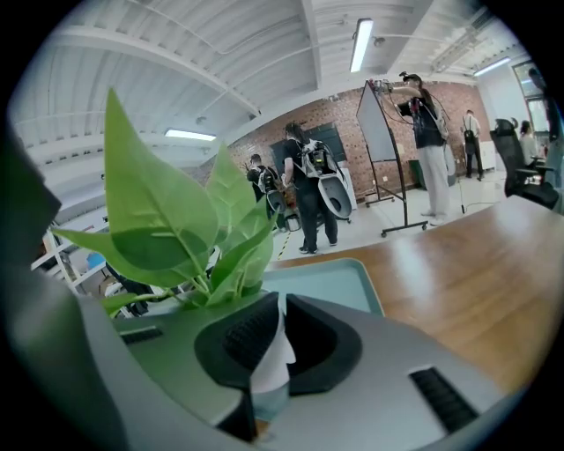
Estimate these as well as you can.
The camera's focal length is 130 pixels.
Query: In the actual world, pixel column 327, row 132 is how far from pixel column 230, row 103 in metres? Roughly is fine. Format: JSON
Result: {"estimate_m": 2.1}
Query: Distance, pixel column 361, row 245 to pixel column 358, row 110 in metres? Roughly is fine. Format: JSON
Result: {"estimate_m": 2.1}
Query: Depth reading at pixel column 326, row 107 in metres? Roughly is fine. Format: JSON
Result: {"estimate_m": 2.3}
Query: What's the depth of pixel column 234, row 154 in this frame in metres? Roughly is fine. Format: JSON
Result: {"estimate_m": 3.2}
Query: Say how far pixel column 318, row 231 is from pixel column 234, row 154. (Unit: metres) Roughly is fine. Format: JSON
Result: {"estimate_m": 2.9}
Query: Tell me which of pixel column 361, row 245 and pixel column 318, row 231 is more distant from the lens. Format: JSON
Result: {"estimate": "pixel column 318, row 231"}
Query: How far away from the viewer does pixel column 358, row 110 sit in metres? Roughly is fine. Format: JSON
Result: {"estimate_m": 1.6}
